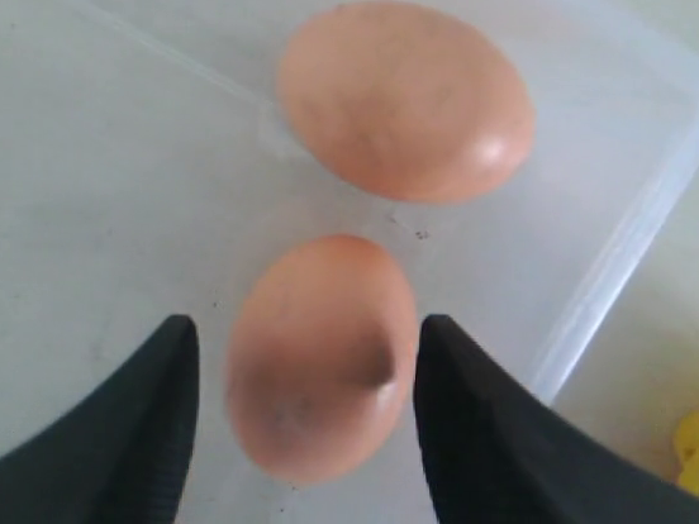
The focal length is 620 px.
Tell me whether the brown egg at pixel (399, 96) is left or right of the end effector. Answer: Right
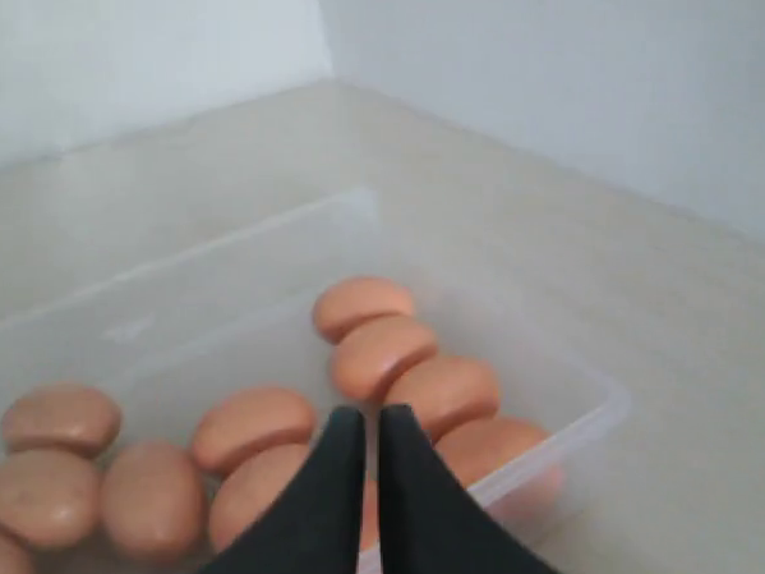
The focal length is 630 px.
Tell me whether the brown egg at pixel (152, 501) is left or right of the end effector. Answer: Left
